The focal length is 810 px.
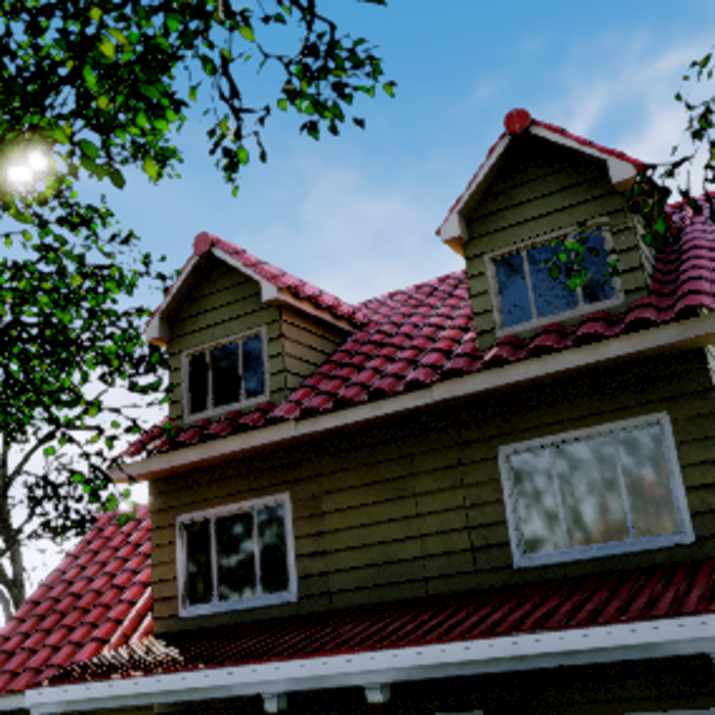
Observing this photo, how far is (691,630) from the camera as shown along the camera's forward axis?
600 cm

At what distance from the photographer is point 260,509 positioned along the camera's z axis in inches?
436

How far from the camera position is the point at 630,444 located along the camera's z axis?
28.2 ft

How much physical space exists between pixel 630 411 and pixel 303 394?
4408mm

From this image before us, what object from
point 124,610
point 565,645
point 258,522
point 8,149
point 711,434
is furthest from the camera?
point 124,610

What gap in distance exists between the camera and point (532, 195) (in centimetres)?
983

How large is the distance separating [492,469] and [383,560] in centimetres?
179

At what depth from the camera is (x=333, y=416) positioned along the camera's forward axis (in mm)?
10110

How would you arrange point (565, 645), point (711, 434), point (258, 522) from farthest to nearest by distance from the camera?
1. point (258, 522)
2. point (711, 434)
3. point (565, 645)

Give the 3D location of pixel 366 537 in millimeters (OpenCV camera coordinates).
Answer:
(149, 2258, 10026)

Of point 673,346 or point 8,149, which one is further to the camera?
point 673,346

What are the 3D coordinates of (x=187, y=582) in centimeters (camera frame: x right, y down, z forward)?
(-232, 316, 1144)

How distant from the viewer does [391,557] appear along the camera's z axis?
9.78 m

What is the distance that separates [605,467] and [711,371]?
154 centimetres

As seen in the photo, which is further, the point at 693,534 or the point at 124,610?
the point at 124,610

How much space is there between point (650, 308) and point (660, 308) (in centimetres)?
14

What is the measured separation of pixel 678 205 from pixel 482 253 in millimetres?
4684

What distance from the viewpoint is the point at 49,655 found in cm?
1375

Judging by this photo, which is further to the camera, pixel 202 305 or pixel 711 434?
pixel 202 305

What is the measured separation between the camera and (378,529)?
32.7 ft

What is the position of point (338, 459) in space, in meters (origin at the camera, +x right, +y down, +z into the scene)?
(-0.20, 1.34, 10.50)

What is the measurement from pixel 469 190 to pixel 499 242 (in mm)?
763

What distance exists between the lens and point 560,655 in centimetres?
655
